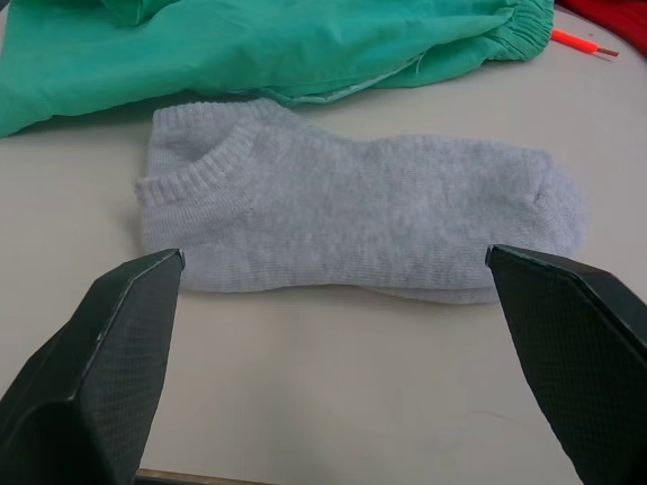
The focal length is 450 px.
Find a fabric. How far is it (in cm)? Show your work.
Pixel: (270, 200)
Opposite edges: (137, 190), (584, 211)
Size in pixels = sqrt((584 - 137)^2 + (211 - 190)^2) = 447 px
Real size ≈ 17.7 cm
Depth = focal length * real size / size in pixels = 450 * 17.7 / 447 = 17.8 cm
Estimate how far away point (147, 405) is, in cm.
7.5
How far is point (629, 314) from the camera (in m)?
0.063
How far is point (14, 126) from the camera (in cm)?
22.1
